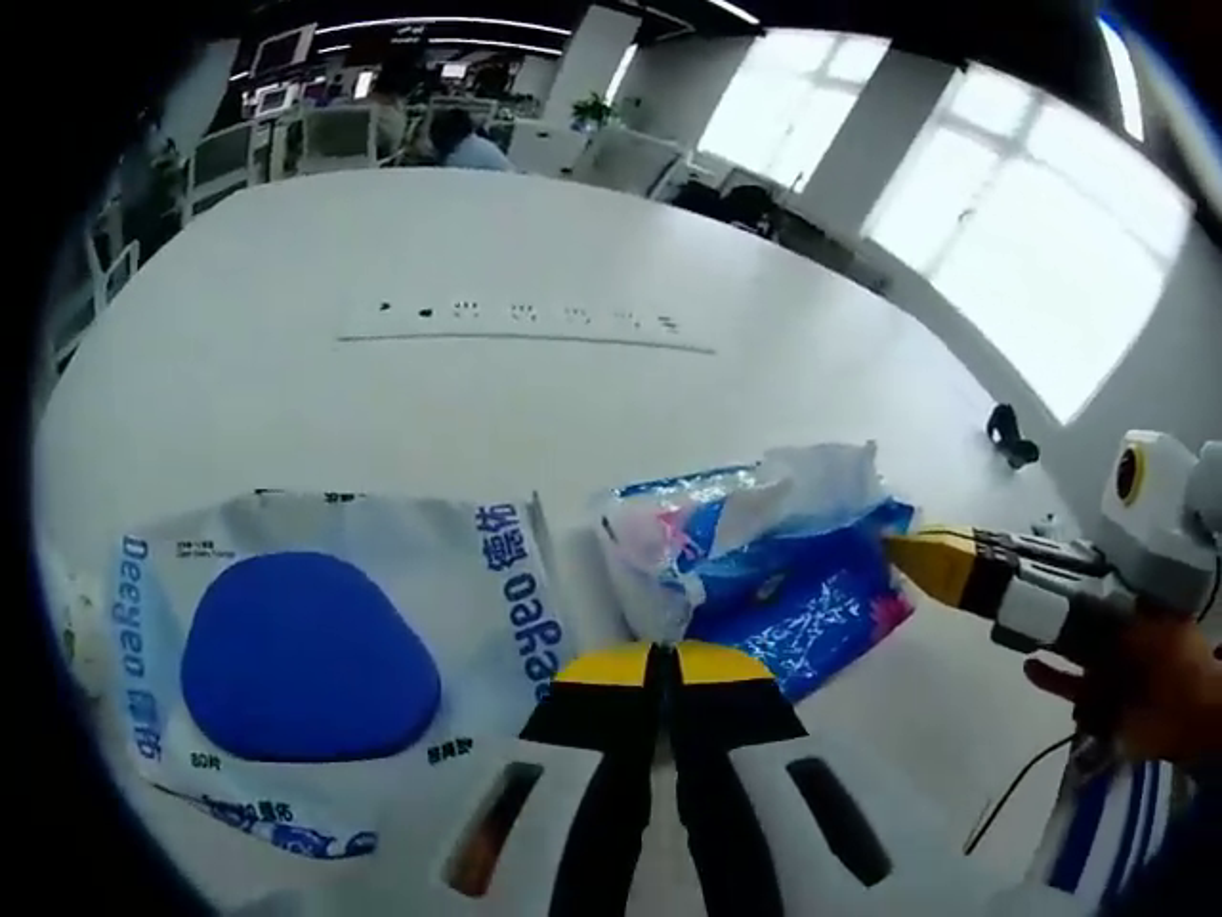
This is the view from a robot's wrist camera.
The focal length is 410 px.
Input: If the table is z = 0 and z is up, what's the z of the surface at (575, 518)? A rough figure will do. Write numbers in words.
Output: Zero centimetres.
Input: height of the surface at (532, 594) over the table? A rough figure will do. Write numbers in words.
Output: Two centimetres.
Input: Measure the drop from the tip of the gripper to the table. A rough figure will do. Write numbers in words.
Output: Three centimetres.
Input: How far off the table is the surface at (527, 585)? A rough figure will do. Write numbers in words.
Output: Two centimetres.
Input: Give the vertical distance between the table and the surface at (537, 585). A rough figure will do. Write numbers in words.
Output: Two centimetres.
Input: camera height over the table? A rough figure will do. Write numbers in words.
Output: Fifteen centimetres.
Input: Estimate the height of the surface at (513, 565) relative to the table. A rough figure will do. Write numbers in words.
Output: Two centimetres.
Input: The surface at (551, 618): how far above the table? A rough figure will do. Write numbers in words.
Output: Two centimetres.
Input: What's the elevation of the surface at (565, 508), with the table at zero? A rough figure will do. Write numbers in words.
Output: Zero centimetres.
